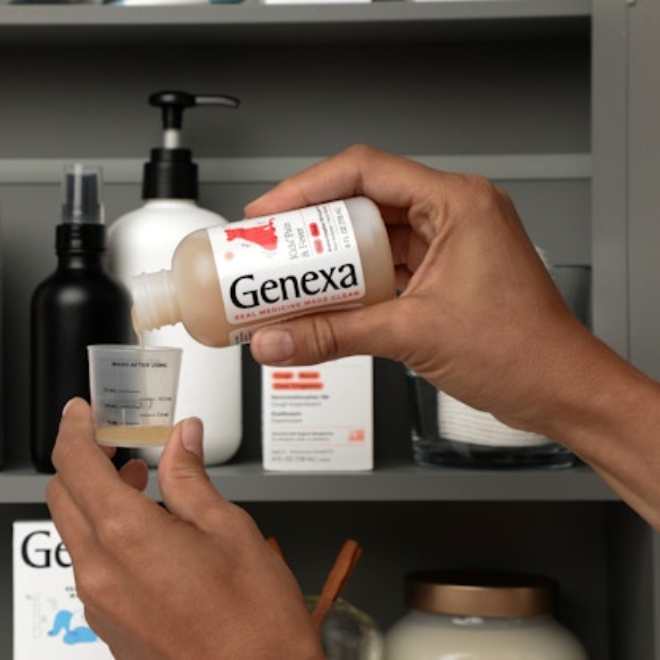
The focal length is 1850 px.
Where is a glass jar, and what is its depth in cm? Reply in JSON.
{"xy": [473, 434], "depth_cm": 93.3}
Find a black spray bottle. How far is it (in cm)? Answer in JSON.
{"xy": [72, 310], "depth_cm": 92.7}
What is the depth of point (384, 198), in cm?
76.8
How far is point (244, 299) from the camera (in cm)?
73.6
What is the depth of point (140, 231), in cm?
94.9
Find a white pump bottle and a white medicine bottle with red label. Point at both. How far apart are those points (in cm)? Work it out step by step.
White pump bottle: at (155, 252), depth ≈ 94.6 cm
White medicine bottle with red label: at (267, 271), depth ≈ 73.4 cm
Difference across the image ≈ 4.9 cm
Depth difference = 94.6 − 73.4 = 21.2 cm
Total distance = √(difference across the image² + depth difference²) = √(4.9² + 21.2²) = 21.8 cm
